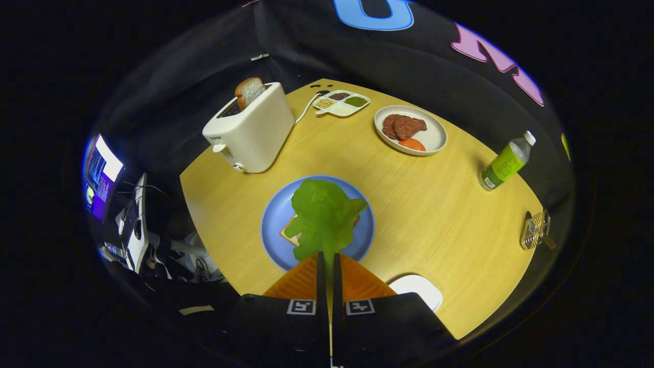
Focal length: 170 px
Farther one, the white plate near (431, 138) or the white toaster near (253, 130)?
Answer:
The white plate.
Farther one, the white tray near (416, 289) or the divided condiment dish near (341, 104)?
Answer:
The divided condiment dish.
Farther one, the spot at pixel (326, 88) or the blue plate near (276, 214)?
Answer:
The spot at pixel (326, 88).
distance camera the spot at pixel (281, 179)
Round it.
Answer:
36 centimeters.
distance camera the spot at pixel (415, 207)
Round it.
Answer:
30 centimeters.
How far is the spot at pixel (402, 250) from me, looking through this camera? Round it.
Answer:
26 centimeters.
